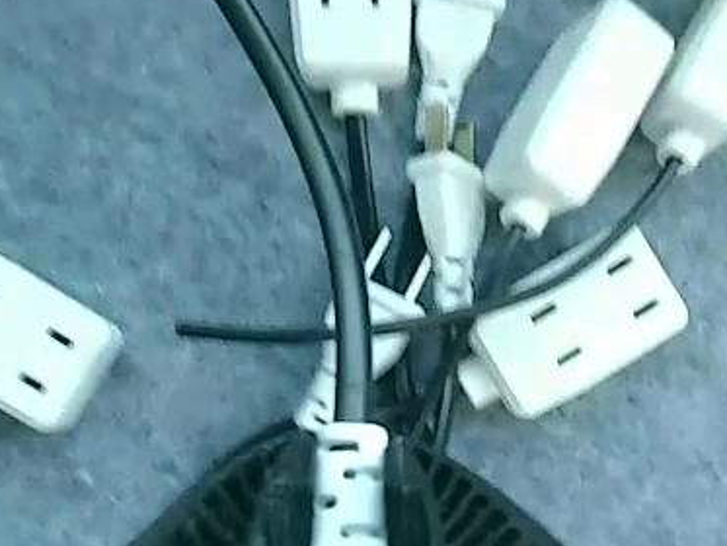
What's farther from the viewpoint: point (392, 488) or point (59, 492)?
Answer:
point (59, 492)
What's the z-distance of the loose plug at (455, 18) from the camera? Measure in centimetres. Just the number.
Answer:
21.9
Camera-to-point (696, 396) range? Measure in centimetres. Just the number.
Answer:
22.5
